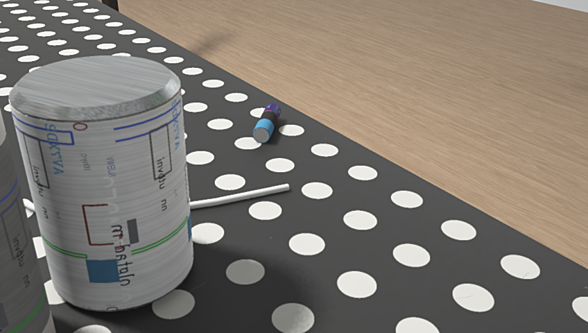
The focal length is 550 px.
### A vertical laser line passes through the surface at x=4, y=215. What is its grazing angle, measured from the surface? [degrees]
0°.

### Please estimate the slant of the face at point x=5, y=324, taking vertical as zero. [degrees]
0°.

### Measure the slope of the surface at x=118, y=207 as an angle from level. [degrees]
90°.

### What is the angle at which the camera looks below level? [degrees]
29°.

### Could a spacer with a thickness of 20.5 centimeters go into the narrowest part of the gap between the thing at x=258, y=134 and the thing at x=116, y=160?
No.

